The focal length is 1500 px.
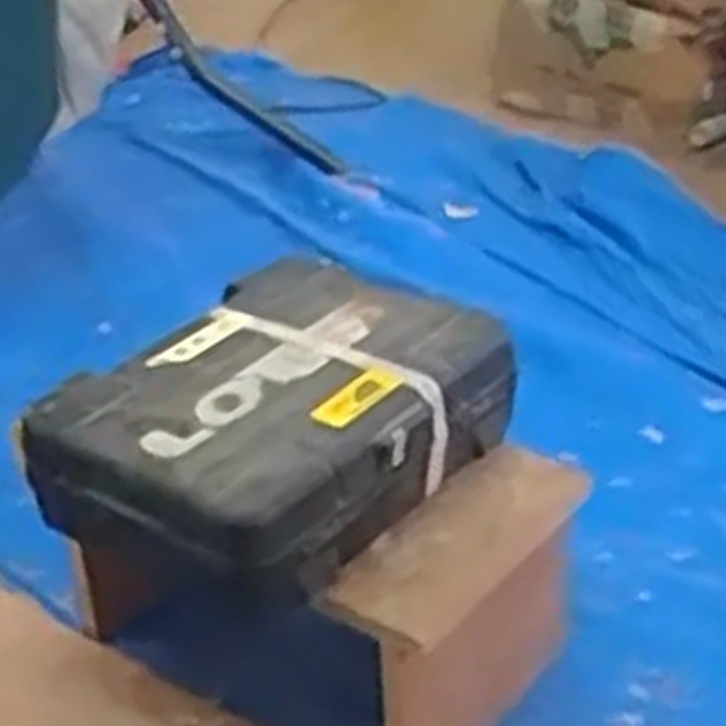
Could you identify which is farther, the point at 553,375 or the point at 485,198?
the point at 485,198

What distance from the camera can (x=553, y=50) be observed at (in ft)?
7.211

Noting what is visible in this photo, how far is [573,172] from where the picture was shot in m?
2.022

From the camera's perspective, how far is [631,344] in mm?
1665

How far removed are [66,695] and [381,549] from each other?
303mm

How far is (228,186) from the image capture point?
2015mm

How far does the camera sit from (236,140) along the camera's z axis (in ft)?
6.869

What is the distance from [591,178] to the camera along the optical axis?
2.008 m

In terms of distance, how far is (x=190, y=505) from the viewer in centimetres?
104.2

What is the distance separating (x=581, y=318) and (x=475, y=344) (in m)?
0.546

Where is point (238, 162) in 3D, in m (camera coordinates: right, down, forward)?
(-0.171, -0.276, 2.058)

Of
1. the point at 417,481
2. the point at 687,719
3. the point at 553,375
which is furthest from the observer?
the point at 553,375

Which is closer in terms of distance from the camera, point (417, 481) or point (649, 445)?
point (417, 481)

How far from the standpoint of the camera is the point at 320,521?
105.1 cm

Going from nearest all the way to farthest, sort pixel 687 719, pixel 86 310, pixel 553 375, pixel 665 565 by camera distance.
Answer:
pixel 687 719
pixel 665 565
pixel 553 375
pixel 86 310

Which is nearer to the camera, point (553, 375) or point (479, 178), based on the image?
point (553, 375)

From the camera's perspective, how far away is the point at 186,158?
6.713 feet

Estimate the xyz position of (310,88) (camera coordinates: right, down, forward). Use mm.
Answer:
(-87, -450, 2439)

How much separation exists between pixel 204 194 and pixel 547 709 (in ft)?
3.183

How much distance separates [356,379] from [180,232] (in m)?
0.846

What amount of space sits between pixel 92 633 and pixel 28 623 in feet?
0.182

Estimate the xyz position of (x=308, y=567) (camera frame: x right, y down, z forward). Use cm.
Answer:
(-3.7, 13.7, 102.4)

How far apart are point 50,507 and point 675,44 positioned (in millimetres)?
1232
